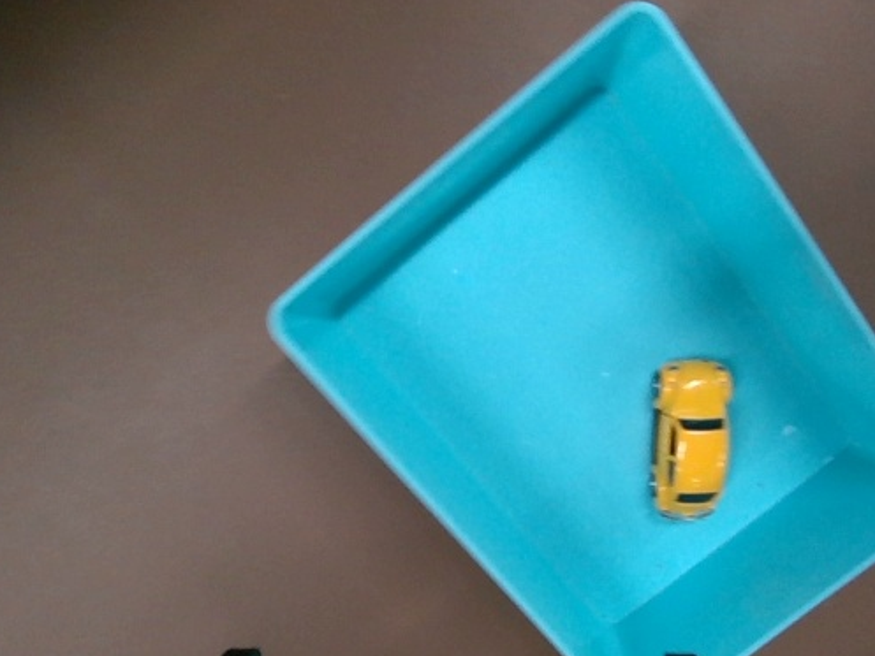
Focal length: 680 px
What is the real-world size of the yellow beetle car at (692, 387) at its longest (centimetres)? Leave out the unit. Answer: 10.8
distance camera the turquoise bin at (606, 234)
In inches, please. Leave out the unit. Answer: 17.3
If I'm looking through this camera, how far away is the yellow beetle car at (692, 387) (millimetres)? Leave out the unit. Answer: 441
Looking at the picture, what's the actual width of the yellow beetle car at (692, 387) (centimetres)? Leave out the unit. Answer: 4.6
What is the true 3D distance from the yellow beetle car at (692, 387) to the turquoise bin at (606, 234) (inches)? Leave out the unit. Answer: 4.5
